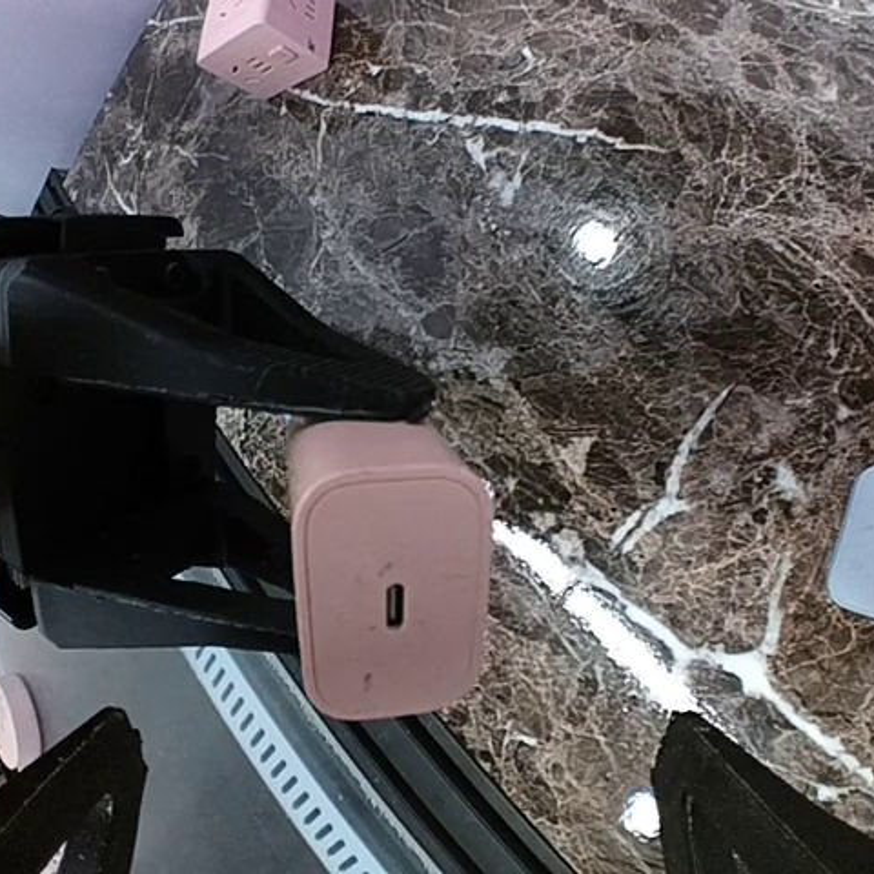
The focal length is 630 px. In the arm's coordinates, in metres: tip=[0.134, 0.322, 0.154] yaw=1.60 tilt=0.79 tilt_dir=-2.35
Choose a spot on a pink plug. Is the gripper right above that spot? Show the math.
Pink plug: at (261, 46)
Where the gripper would land: (631, 610)
Error right in the image ≈ -0.168 m
Error up in the image ≈ 0.292 m
Image right, in the arm's axes = (cos(yaw), sin(yaw)) = (cos(1.60), sin(1.60)) = (-0.029, 1.000)
Image up, in the arm's axes = (-sin(yaw), cos(yaw)) = (-1.000, -0.029)
Move = error right × image right + error up × image up = -0.168 × (-0.029, 1.000) + 0.292 × (-1.000, -0.029) = (-0.287, -0.176) m
New position = tip + move = (0.134, 0.322) + (-0.287, -0.176) = (-0.153, 0.146) m
Distance to move = √((-0.287)² + (-0.176)²) = 0.337 m
Lined up (within 0.02 m)? 0.337 ≥ 0.02, so no
